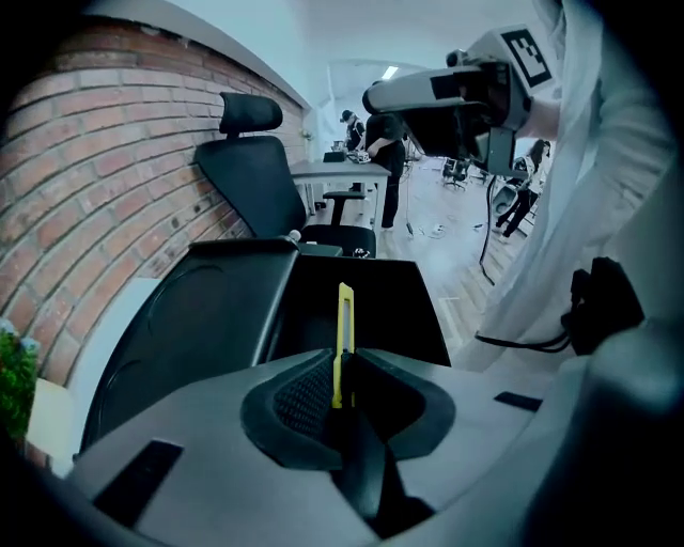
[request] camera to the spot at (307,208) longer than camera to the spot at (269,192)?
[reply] yes
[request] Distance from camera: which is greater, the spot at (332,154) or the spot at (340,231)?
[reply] The spot at (332,154) is the more distant one.
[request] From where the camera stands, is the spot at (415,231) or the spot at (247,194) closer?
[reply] That's the spot at (247,194).
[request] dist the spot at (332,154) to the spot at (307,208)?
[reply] roughly 81.7 cm
